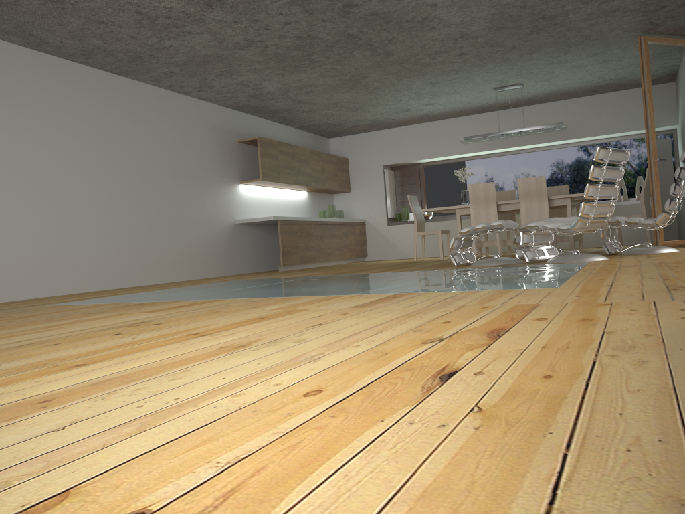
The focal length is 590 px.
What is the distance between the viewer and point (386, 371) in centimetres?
124

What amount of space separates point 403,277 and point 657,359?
3.61 metres

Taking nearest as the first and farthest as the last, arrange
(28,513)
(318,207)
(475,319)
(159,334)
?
(28,513) → (475,319) → (159,334) → (318,207)

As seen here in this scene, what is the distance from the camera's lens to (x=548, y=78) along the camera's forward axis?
27.4 ft

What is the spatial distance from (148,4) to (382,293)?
3429mm

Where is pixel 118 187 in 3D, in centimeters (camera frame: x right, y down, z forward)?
(-254, -59, 672)

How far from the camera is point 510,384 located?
1.06m

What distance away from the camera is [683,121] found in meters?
6.85

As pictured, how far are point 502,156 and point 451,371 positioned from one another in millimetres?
9948

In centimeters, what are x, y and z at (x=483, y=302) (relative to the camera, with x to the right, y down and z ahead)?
(58, 26, 244)

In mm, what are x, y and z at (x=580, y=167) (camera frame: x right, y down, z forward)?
(4040, -1215, 10074)

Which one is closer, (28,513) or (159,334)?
(28,513)

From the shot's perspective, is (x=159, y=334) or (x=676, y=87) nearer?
(x=159, y=334)

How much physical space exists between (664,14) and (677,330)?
5.89 m

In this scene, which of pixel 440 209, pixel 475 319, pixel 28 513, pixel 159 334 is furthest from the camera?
pixel 440 209

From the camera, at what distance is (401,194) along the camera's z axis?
11420mm

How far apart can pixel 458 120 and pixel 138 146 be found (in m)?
5.77

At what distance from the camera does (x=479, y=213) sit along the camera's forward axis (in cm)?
809

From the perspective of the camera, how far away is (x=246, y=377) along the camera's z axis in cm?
128

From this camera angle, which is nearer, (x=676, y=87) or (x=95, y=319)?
(x=95, y=319)

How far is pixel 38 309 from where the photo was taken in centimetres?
404

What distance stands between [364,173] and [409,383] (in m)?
10.3

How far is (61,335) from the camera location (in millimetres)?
2349
